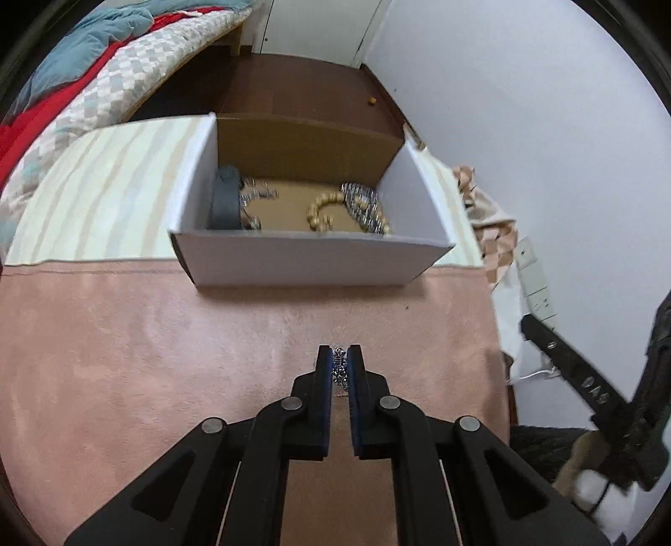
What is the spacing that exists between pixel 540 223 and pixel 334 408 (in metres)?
0.808

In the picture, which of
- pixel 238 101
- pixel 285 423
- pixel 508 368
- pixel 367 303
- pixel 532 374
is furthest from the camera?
pixel 238 101

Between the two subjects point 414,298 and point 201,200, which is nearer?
point 201,200

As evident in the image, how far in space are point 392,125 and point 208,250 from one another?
151.8cm

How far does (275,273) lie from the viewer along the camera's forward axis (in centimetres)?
17.1

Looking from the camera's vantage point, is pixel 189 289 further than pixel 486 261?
No

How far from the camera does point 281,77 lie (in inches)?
48.04

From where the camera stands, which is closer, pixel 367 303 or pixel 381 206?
pixel 367 303

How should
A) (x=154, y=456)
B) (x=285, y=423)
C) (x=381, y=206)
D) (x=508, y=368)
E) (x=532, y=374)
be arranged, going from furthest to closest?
1. (x=532, y=374)
2. (x=508, y=368)
3. (x=381, y=206)
4. (x=154, y=456)
5. (x=285, y=423)

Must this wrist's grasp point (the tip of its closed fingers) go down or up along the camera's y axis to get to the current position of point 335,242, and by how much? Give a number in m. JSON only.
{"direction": "up", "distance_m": 0.058}

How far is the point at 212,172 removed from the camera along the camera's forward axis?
181mm

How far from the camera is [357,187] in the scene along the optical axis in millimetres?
255

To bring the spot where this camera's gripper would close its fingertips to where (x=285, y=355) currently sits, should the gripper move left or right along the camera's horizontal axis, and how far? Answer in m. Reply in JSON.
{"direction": "left", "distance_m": 0.036}

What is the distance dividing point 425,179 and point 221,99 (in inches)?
51.89

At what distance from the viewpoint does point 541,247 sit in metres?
0.599

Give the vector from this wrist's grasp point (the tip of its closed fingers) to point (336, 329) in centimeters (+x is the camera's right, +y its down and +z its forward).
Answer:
(0.0, -0.1, 6.3)

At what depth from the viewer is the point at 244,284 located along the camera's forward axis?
180 millimetres

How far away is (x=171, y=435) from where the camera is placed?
0.123 m

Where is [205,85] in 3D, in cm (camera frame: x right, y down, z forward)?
(-74.9, -113.2, 98.8)

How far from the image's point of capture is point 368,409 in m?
0.073

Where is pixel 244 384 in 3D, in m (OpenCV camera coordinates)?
(-0.062, 0.067, 0.156)

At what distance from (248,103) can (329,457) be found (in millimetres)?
1399

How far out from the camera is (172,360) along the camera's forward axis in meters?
0.145

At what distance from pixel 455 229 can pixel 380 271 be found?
159mm

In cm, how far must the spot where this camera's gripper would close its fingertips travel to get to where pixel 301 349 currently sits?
5.6

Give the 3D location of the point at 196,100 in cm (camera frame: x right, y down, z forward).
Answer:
(-71.6, -93.2, 90.5)

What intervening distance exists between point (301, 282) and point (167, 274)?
0.351ft
